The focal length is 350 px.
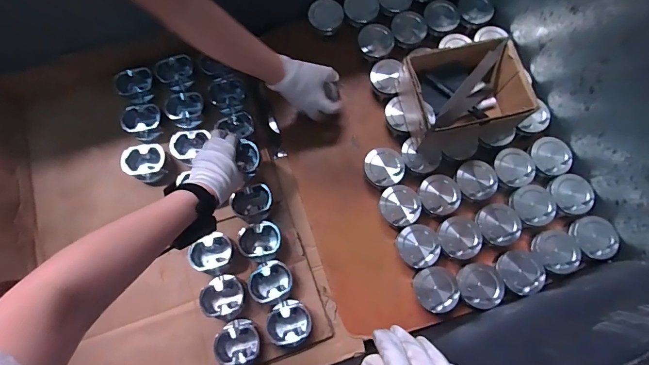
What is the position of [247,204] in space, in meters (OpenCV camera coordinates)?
(-0.149, 0.042, 0.668)

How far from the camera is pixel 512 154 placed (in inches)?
25.64

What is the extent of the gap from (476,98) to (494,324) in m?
0.392

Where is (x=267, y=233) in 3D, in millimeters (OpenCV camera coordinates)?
(-108, 97, 657)

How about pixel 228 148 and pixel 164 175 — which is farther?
pixel 164 175

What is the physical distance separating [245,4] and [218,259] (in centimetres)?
49.2

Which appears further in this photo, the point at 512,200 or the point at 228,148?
the point at 512,200

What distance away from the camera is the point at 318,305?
631 millimetres

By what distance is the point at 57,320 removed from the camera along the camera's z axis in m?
0.285

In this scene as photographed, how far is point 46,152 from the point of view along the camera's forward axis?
0.713 metres

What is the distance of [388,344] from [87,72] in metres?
0.770

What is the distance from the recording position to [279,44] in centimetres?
77.1

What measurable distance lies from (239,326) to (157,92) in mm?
501

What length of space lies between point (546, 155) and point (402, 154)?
0.877 feet

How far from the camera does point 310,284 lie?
0.642 meters

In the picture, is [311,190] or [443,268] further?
[311,190]

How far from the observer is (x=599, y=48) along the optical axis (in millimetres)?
536

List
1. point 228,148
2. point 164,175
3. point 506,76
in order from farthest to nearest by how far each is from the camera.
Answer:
point 164,175 → point 506,76 → point 228,148

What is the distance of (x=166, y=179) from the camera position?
2.296 ft

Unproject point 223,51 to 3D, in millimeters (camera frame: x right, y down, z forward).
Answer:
(-148, -192, 510)

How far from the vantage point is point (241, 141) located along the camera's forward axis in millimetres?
608

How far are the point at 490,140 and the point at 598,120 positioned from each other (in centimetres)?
16.5

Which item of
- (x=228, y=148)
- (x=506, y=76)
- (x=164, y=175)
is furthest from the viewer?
(x=164, y=175)
